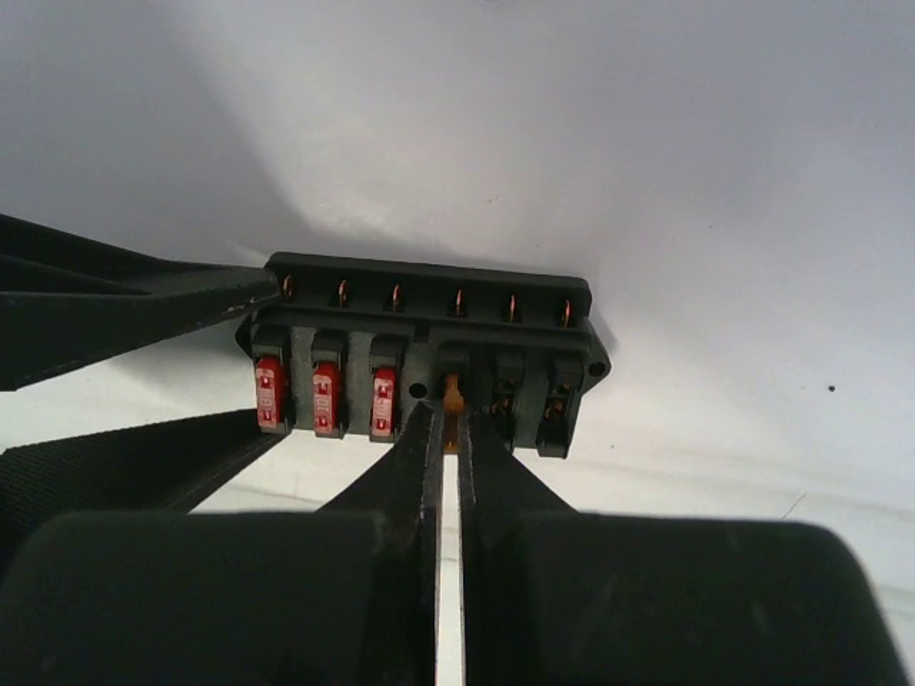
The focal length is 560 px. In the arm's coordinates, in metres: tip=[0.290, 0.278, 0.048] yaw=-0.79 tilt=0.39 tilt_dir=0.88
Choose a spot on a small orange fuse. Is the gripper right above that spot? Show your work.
Small orange fuse: pixel (452, 390)
Where the gripper would land: (448, 352)
Offset right in the picture ≈ 0.003 m
Offset up in the picture ≈ 0.007 m, after correcting for the viewing angle (in raw pixels, the point is below the landing spot)
Picture right, in the arm's axes = (cos(yaw), sin(yaw)) = (cos(-0.79), sin(-0.79)) = (0.704, -0.710)
Picture up, in the arm's axes = (-sin(yaw), cos(yaw)) = (0.710, 0.704)
Move = offset right × picture right + offset up × picture up = 0.003 × (0.704, -0.710) + 0.007 × (0.710, 0.704) = (0.007, 0.003) m
Target = tip + move = (0.290, 0.278) + (0.007, 0.003) = (0.297, 0.281) m
Length of the move = √(0.007² + 0.003²) = 0.008 m
Lined up (within 0.02 m)? 0.008 < 0.02, so yes
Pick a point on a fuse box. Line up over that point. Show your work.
Fuse box: pixel (429, 359)
Where the gripper would land: (448, 352)
Offset right in the picture ≈ -0.004 m
Offset up in the picture ≈ 0.012 m
Picture right, in the arm's axes = (cos(yaw), sin(yaw)) = (cos(-0.79), sin(-0.79)) = (0.704, -0.710)
Picture up, in the arm's axes = (-sin(yaw), cos(yaw)) = (0.710, 0.704)
Move = offset right × picture right + offset up × picture up = -0.004 × (0.704, -0.710) + 0.012 × (0.710, 0.704) = (0.006, 0.011) m
Target = tip + move = (0.290, 0.278) + (0.006, 0.011) = (0.296, 0.289) m
Length of the move = √(0.006² + 0.011²) = 0.013 m
Already lined up (within 0.02 m)? 0.013 < 0.02, so yes
